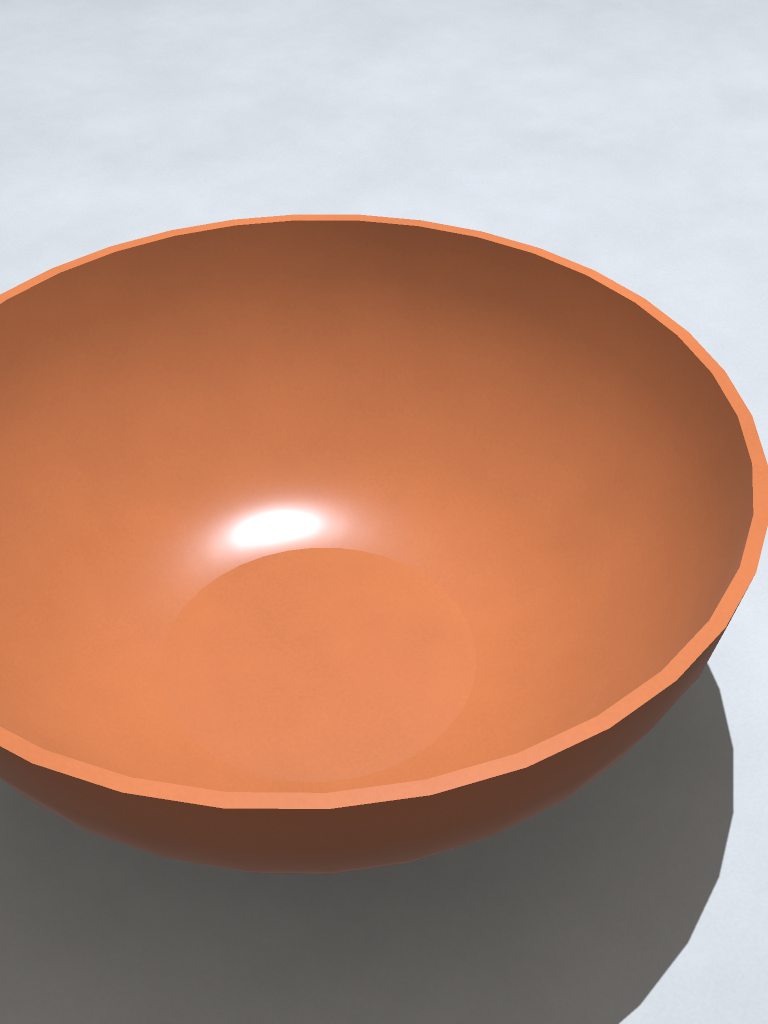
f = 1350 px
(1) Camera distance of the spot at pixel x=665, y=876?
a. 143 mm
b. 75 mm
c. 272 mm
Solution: c
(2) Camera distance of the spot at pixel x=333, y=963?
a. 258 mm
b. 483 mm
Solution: a
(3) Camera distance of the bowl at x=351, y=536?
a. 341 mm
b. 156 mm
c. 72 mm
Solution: a
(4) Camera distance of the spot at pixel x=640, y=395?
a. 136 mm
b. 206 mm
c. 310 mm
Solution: c
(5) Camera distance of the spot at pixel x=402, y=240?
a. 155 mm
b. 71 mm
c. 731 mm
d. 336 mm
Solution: d
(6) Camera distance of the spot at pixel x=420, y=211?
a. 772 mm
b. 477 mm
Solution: b
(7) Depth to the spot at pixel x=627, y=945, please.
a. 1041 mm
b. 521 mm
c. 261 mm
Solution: c
